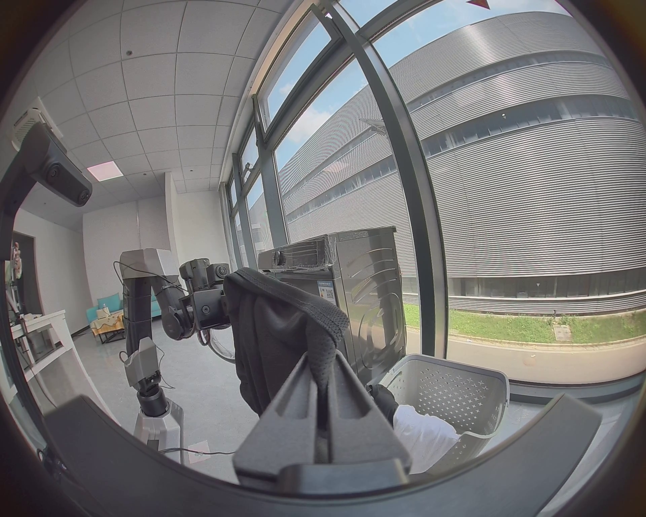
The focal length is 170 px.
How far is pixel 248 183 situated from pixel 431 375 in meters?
3.185

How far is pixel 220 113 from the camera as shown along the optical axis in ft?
5.987

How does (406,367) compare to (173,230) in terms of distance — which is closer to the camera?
(406,367)

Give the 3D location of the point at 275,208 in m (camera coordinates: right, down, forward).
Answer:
(-0.517, -0.535, 1.841)

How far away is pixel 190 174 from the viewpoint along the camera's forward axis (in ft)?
10.175

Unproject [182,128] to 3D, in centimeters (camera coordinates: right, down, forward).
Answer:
(-210.0, -193.3, 179.9)

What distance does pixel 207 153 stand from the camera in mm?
2653

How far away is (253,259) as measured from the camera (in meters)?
3.176

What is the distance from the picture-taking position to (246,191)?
9.648 ft

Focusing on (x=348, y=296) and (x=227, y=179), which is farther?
(x=227, y=179)

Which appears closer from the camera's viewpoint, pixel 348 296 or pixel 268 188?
pixel 348 296

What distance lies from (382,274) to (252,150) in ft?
9.137

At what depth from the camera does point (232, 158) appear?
291.7 centimetres

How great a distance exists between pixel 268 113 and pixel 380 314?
238.8 centimetres

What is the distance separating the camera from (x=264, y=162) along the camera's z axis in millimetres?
1785

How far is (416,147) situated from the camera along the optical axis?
0.546 meters

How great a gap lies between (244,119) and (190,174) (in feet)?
6.665

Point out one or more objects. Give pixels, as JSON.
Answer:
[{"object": "white cloth", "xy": [424, 434]}, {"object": "laundry basket", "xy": [464, 387]}, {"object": "garment", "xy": [276, 323]}]
